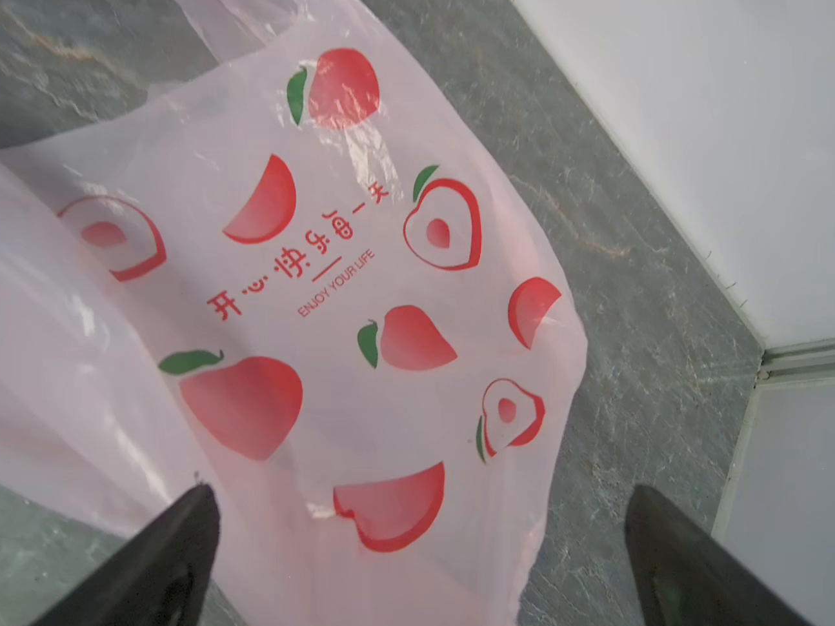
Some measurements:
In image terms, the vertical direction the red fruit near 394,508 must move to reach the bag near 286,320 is up.
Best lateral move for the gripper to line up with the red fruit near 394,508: left.
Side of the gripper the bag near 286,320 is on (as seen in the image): left
